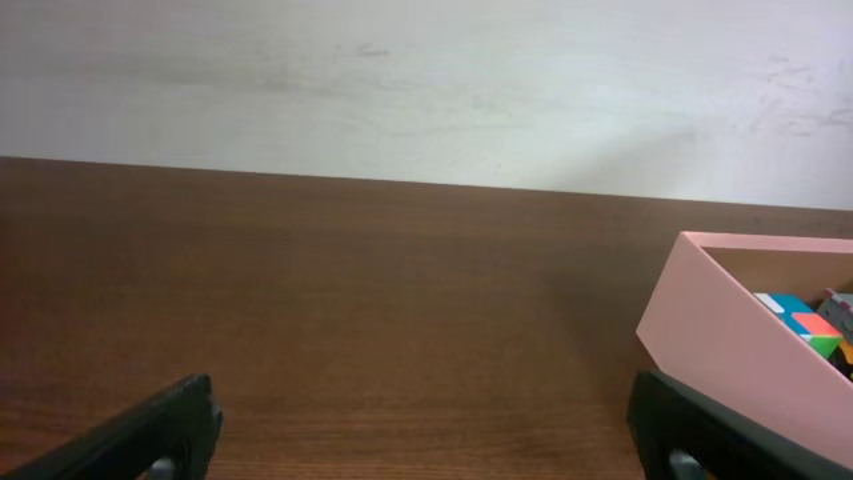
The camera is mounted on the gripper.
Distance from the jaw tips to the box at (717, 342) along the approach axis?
About 15.7 cm.
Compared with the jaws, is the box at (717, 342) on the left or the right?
Right.
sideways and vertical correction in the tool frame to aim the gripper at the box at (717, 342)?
Right: 19.4 cm / down: 11.4 cm.
